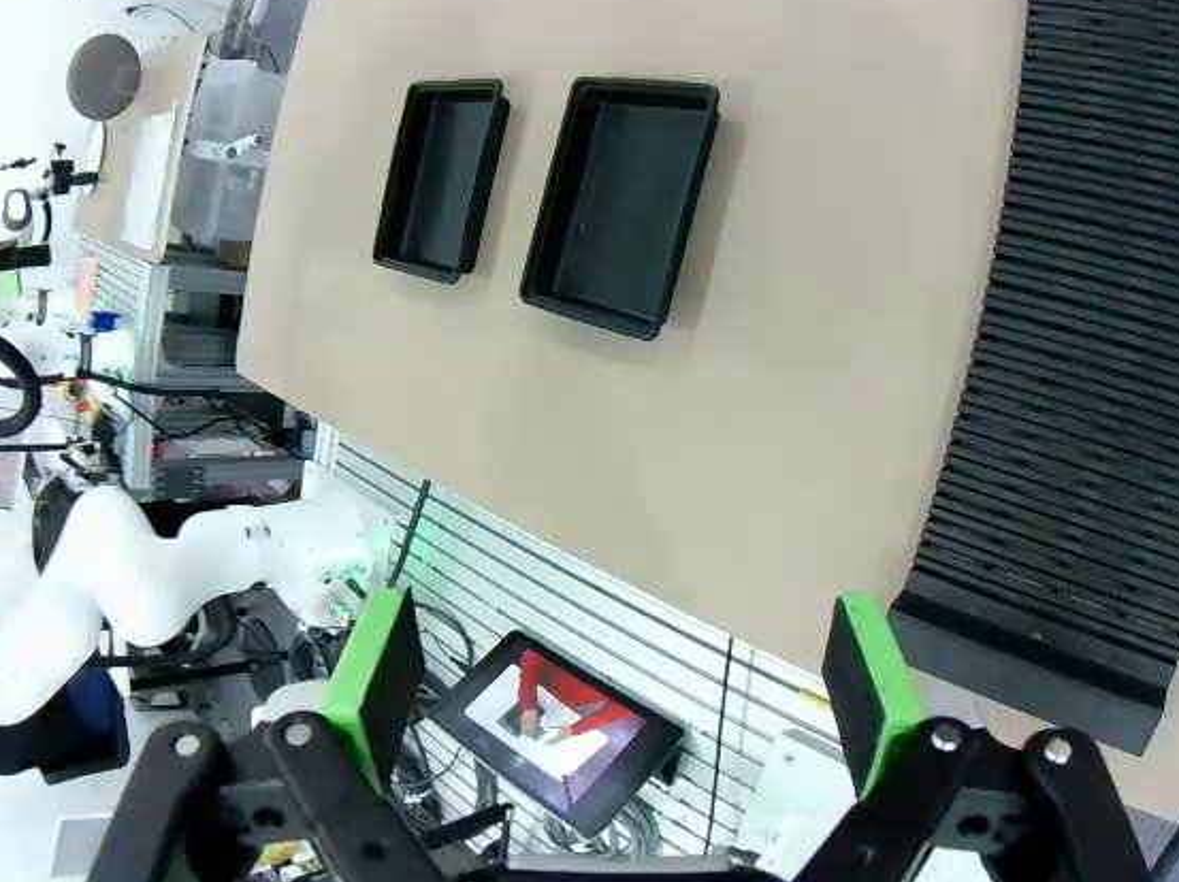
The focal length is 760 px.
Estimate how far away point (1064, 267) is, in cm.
37.1
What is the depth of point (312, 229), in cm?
87.6
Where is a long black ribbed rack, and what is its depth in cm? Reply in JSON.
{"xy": [1088, 488], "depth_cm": 36.3}
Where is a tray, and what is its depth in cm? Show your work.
Location: (634, 152)
Edges: (589, 321), (650, 82)
Size in the image = √((650 - 589)² + (321 - 82)²) = 247 px
True size ≈ 18.9 cm
Depth = focal length · true size / size in the image = 760 · 18.9 / 247 = 58.2 cm
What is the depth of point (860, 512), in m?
0.472
